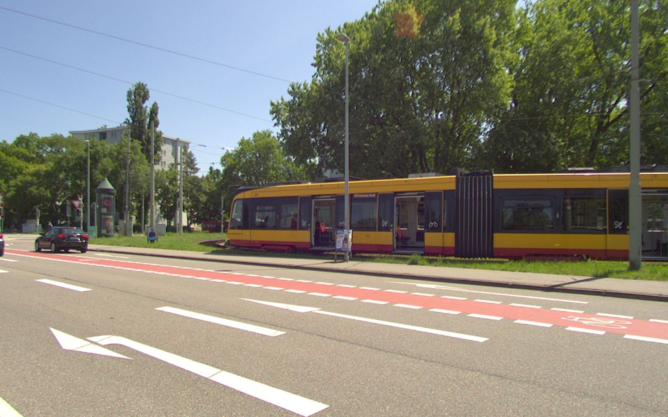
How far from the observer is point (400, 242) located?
21223 mm

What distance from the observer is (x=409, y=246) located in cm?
2105

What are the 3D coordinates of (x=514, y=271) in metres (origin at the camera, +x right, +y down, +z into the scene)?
(5.47, 1.87, 14.28)

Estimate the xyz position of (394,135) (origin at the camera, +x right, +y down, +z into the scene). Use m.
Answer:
(3.91, -4.64, 30.14)

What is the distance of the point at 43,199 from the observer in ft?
237

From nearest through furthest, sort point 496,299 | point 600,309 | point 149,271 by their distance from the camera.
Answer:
point 600,309
point 496,299
point 149,271

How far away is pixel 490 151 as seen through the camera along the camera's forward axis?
98.8 feet

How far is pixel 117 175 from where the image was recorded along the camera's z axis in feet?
252

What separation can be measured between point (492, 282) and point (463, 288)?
1178mm

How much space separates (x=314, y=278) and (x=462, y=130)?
28354 millimetres

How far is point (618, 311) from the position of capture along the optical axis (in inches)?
330

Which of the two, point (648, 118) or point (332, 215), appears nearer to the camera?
point (332, 215)

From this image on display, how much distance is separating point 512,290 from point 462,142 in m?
28.4

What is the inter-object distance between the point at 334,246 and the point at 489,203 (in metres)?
6.64

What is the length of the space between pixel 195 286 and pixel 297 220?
10.8 m

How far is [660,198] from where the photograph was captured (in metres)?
18.5

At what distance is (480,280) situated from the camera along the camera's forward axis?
12676mm

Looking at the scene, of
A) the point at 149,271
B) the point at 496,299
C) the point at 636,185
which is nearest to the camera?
the point at 496,299

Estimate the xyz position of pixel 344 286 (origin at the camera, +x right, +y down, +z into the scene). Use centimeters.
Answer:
(25, 189, 1146)

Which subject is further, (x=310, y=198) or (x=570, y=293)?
(x=310, y=198)

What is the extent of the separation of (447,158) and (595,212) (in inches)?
785

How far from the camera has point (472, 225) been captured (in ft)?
56.5

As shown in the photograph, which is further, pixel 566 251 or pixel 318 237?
pixel 318 237
